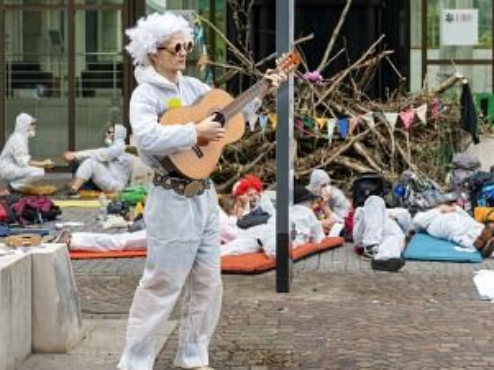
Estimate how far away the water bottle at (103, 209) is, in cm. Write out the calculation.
Edges: (102, 192), (101, 223)
Physical size ~ 37.7 cm
Apparent size = sqrt((102 - 101)**2 + (223 - 192)**2) = 31 px
Focal length ~ 1200 px
Depth = focal length * physical size / apparent size = 1200 * 37.7 / 31 = 1459.4 cm
